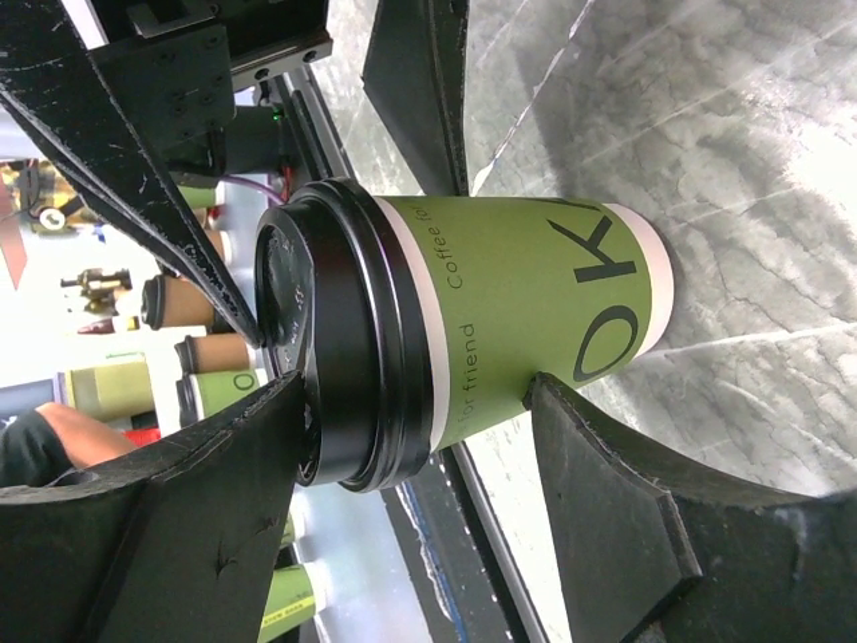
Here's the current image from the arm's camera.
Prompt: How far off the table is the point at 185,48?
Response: 13.8 cm

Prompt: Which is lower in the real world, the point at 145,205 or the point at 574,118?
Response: the point at 574,118

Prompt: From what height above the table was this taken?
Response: 16.4 cm

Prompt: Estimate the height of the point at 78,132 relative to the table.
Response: 16.7 cm

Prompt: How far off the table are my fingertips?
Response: 9.5 cm

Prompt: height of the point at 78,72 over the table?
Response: 16.5 cm

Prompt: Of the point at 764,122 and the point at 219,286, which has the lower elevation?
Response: the point at 764,122

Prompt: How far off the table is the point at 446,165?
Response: 5.9 cm

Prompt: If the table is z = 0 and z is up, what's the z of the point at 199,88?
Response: 13.3 cm

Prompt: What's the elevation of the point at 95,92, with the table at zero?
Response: 16.3 cm

